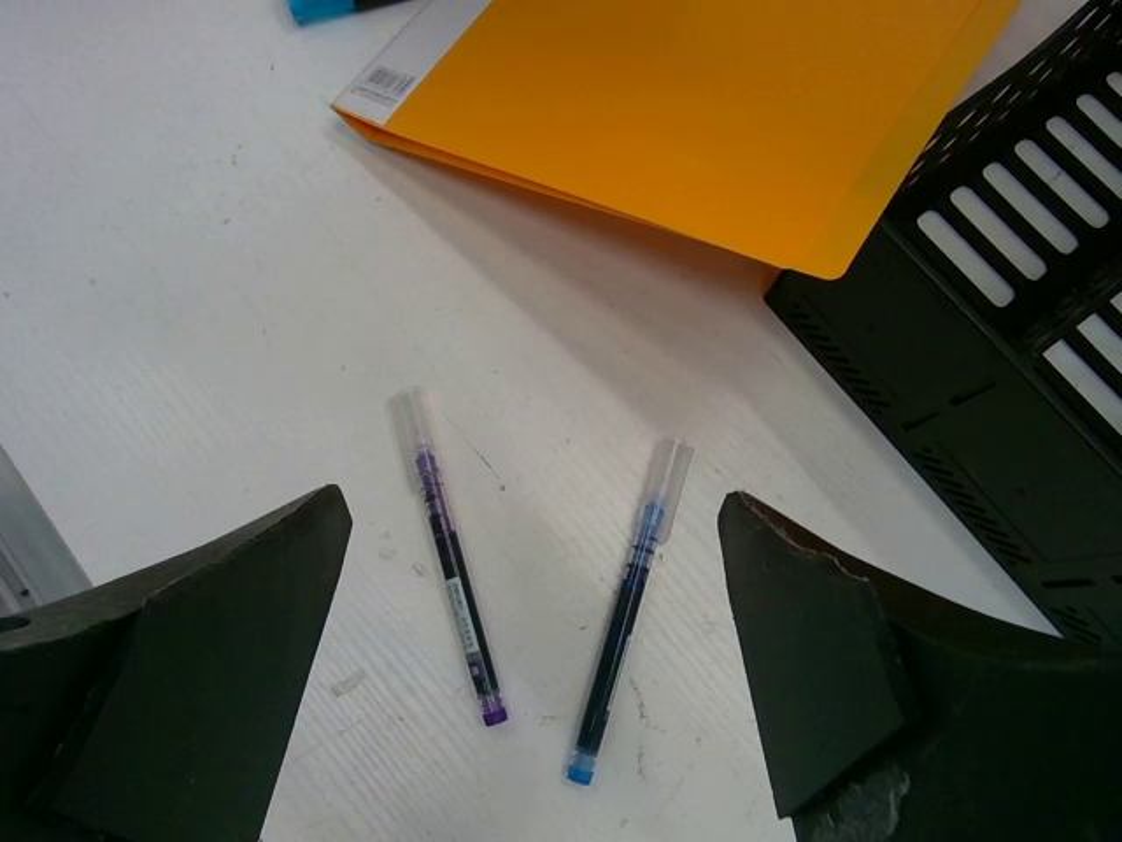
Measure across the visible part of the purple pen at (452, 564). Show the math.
Actual span ≈ 14.2 cm
Opposite edges: (406, 392), (494, 722)
Span in pixels = sqrt((494 - 406)^2 + (722 - 392)^2) = 342 px
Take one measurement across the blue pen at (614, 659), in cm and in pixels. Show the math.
Actual span ≈ 14.3 cm
Opposite edges: (579, 784), (677, 441)
Span in pixels = sqrt((677 - 579)^2 + (784 - 441)^2) = 357 px
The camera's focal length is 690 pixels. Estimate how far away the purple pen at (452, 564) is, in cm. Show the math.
Depth = focal length * actual span / span in pixels = 690 * 14.2 / 342 = 28.6 cm
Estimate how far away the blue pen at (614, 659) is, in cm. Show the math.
Depth = focal length * actual span / span in pixels = 690 * 14.3 / 357 = 27.6 cm
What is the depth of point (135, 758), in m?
0.08
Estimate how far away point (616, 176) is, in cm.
26.1
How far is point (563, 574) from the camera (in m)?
0.28
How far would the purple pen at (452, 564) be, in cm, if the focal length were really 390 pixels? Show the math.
Depth = focal length * actual span / span in pixels = 390 * 14.2 / 342 = 16.2 cm
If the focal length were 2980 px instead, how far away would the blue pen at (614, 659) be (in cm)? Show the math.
Depth = focal length * actual span / span in pixels = 2980 * 14.3 / 357 = 119.4 cm
